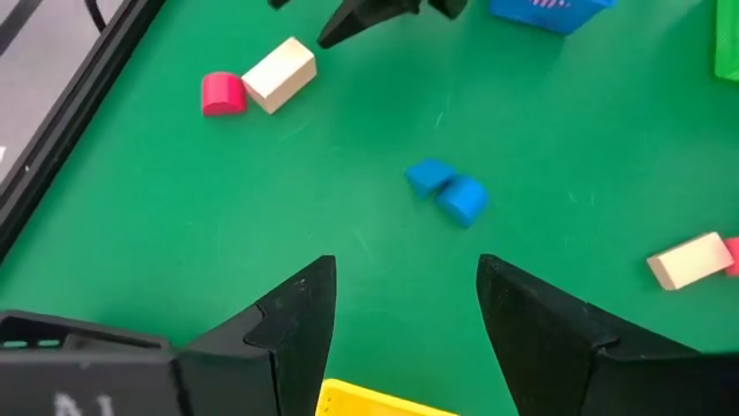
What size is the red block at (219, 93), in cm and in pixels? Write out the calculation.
True size ≈ 3.6 cm
Edge pixels: (201, 93), (245, 93)
Apparent size = 245 - 201 = 44 px
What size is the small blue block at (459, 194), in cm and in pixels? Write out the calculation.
True size ≈ 3.4 cm
Edge pixels: (449, 185), (480, 212)
Apparent size = √((480 - 449)² + (212 - 185)²) = 41 px
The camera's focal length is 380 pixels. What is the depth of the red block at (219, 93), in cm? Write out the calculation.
Depth = focal length × true size / apparent size = 380 × 3.6 / 44 = 31.1 cm
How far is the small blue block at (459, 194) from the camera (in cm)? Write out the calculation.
Depth = focal length × true size / apparent size = 380 × 3.4 / 41 = 31.5 cm
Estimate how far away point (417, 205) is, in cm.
32.5
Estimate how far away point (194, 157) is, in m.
0.32
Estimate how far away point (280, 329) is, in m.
0.06
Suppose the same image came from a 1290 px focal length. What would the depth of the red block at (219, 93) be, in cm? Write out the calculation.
Depth = focal length × true size / apparent size = 1290 × 3.6 / 44 = 105.5 cm
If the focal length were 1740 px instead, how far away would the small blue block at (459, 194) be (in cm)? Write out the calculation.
Depth = focal length × true size / apparent size = 1740 × 3.4 / 41 = 144.3 cm
